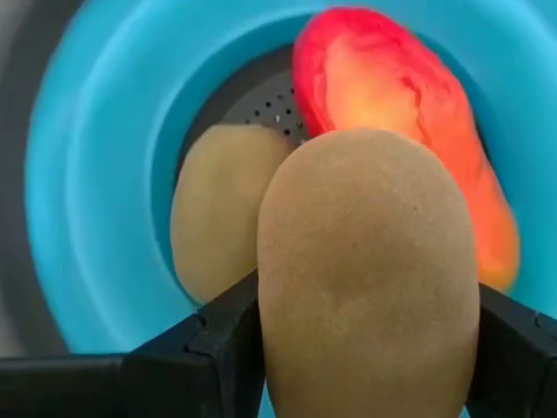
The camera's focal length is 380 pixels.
Which way the brown oval fruit near 367,256 moves to reach the blue bowl near 81,199, left or right in the image: left.
Pushing the blue bowl near 81,199 to the brown oval fruit near 367,256 moves it, in depth from the camera, closer
